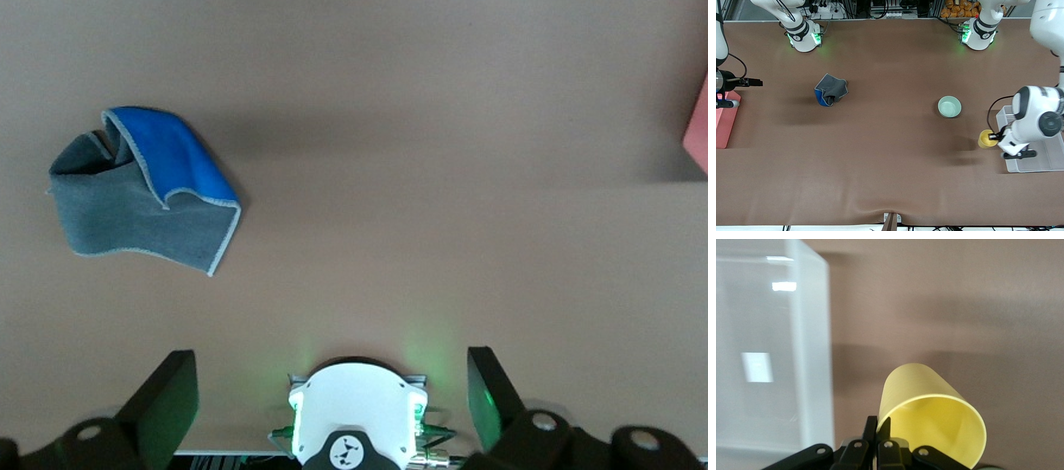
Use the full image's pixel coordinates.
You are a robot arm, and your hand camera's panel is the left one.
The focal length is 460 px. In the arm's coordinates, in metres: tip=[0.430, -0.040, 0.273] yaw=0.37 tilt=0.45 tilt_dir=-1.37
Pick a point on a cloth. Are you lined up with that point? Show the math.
Cloth: at (148, 199)
Spot straight below the gripper: (373, 87)
Offset right in the picture ~ -0.219 m
Offset up in the picture ~ -0.107 m
Picture right, in the arm's axes = (cos(yaw), sin(yaw)) = (cos(0.37), sin(0.37)) = (0.932, 0.362)
Picture up, in the arm's axes = (-sin(yaw), cos(yaw)) = (-0.362, 0.932)
Move = offset right * picture right + offset up * picture up = -0.219 * (0.932, 0.362) + (-0.107) * (-0.362, 0.932) = (-0.165, -0.179) m
Goal = tip + move = (0.430, -0.040) + (-0.165, -0.179) = (0.265, -0.219) m
Distance to move = sqrt((-0.165)**2 + (-0.179)**2) = 0.243 m
Lined up (within 0.02 m)? 0.243 >= 0.02, so no
